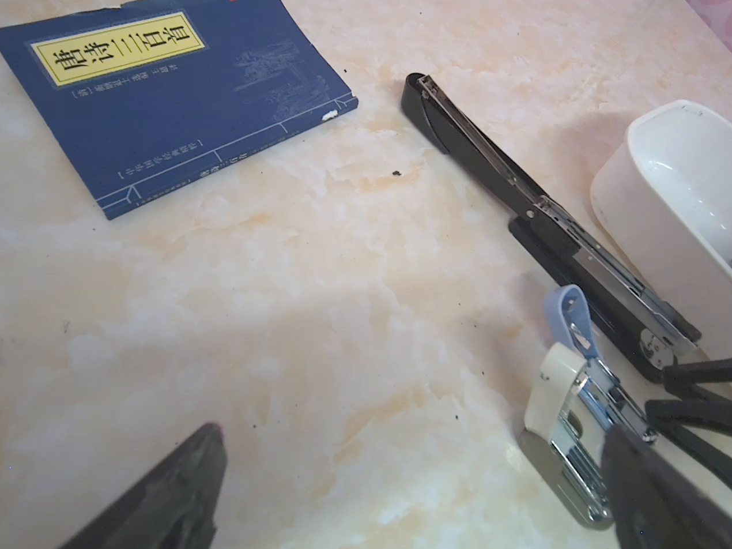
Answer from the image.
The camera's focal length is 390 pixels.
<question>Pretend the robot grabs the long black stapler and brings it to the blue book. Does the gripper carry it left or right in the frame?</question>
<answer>left</answer>
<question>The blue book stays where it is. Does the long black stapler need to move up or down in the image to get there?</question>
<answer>up</answer>
